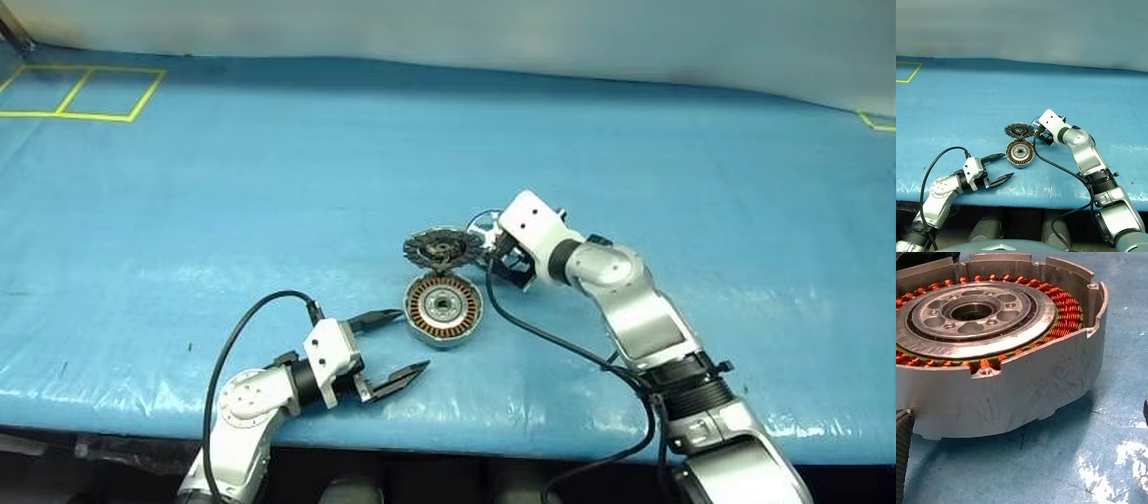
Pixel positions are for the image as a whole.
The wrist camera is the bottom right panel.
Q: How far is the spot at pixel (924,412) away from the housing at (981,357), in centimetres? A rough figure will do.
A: Around 2 cm
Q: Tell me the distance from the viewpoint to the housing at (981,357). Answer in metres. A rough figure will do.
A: Around 0.11 m
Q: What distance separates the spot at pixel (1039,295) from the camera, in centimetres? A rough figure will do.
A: Around 14 cm
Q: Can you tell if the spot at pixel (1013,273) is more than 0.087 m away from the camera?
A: Yes
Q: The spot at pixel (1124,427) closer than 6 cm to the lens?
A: No
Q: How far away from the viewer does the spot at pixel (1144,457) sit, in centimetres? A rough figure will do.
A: Around 11 cm
